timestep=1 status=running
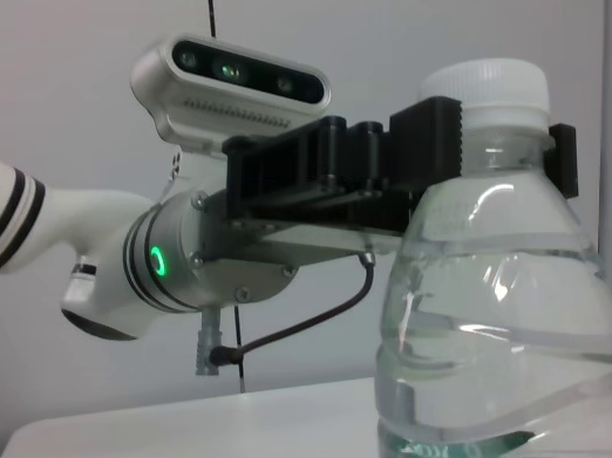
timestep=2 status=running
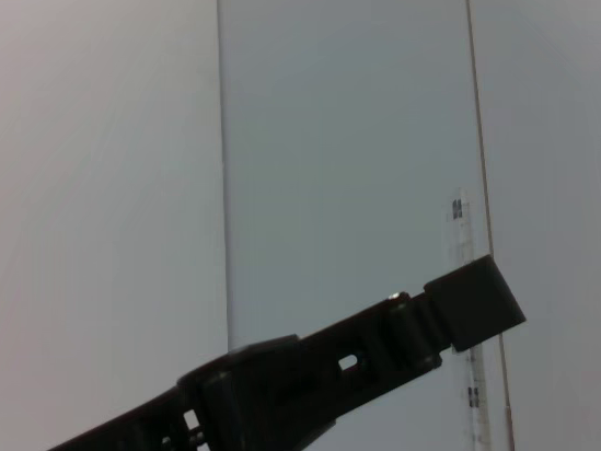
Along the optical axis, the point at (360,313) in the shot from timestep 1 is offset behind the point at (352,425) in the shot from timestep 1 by 10 centimeters.
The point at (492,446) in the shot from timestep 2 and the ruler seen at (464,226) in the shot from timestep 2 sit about 17 centimeters from each other.
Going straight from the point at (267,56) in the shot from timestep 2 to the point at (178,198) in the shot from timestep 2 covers 19 centimeters.
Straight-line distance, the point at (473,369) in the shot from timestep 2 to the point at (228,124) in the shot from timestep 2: 43 centimeters.
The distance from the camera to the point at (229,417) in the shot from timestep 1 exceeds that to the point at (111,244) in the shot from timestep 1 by 28 centimeters.
